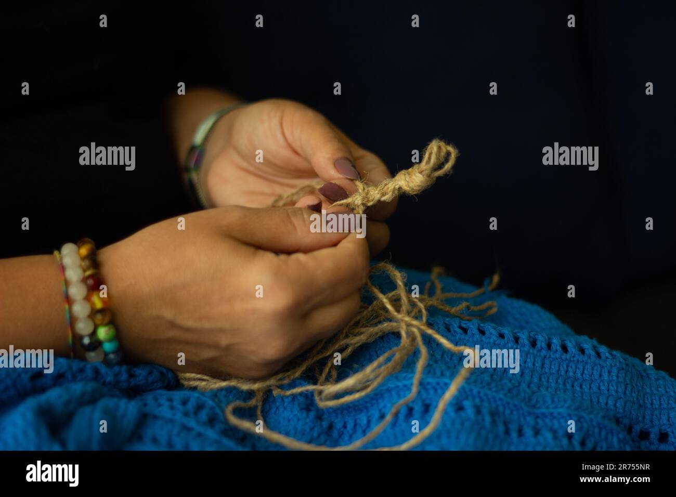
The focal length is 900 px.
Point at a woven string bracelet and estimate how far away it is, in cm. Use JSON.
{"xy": [199, 155], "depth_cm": 63.3}
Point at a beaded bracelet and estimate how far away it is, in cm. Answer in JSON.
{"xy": [89, 303], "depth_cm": 45.5}
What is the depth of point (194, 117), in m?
0.66
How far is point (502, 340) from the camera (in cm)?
48.9
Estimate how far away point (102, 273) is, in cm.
46.4
